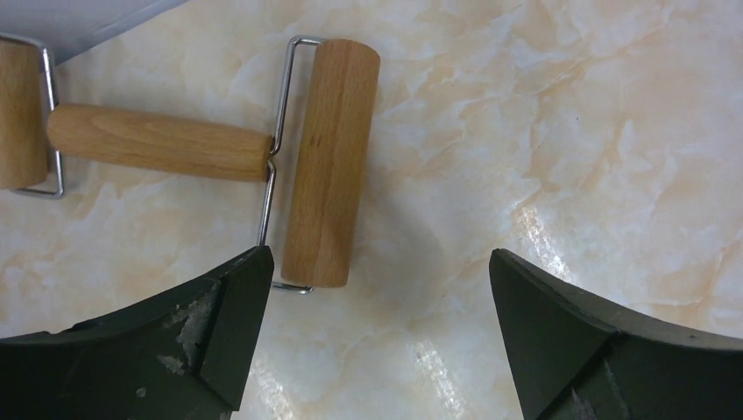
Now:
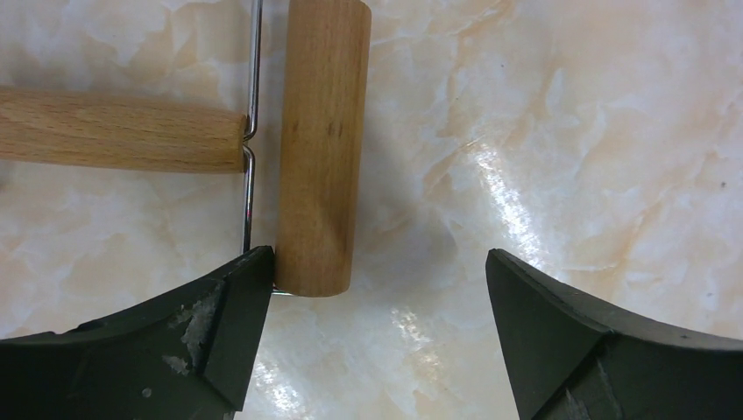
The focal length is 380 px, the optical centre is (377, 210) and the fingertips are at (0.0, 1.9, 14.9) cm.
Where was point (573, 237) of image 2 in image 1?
[653, 272]
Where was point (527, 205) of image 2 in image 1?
[607, 240]
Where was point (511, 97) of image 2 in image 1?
[586, 145]
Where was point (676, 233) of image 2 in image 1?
out of view
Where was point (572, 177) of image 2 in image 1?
[648, 215]
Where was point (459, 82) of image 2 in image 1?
[540, 133]
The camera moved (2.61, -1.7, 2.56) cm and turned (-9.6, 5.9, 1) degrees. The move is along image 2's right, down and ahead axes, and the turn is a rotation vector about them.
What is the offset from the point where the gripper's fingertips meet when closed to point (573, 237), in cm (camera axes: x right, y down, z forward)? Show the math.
Match in image 1: (653, 272)
Lens distortion: small
With the camera's turn undone = (653, 272) rotated by (9.6, -5.9, -1) degrees = (595, 202)
Disparity in y = 202 - 237 = -35 px
Pixels from centre = 202 - 210 = -8 px
Depth = (focal length × move down - pixels from centre × move ahead) / disparity = (380 × (-1.7) - (-8) × 2.56) / (-35) = (-646 - (-20.48)) / (-35) = -625.52 / (-35) = 17.9 cm
Right of the camera = (x - centre x) × depth / focal length = (573 - 377) × 17.9 / 380 = 9.2 cm
Down from the camera = (y - centre y) × depth / focal length = (237 - 210) × 17.9 / 380 = 1.3 cm
Offset = (right, down, depth) - fingertips = (9.2, 1.3, 17.9) - (0.0, 1.9, 14.9) = (9.2, -0.6, 3.0) cm
Would the fingertips close on that exact spot? no
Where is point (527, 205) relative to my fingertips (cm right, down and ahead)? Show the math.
Match in image 1: (607, 240)
Lens distortion: small
With the camera's turn undone = (607, 240) rotated by (9.6, -5.9, -1) degrees = (557, 173)
Disparity in y = 173 - 205 = -32 px
Pixels from centre = 173 - 210 = -37 px
Depth = (focal length × move down - pixels from centre × move ahead) / disparity = (380 × (-1.7) - (-37) × 2.56) / (-32) = (-646 - (-94.72)) / (-32) = -551.28 / (-32) = 17.2 cm
Right of the camera = (x - centre x) × depth / focal length = (527 - 377) × 17.2 / 380 = 6.8 cm
Down from the camera = (y - centre y) × depth / focal length = (205 - 210) × 17.2 / 380 = -0.2 cm
Offset = (right, down, depth) - fingertips = (6.8, -0.2, 17.2) - (0.0, 1.9, 14.9) = (6.8, -2.1, 2.3) cm
Would the fingertips close on that exact spot? no
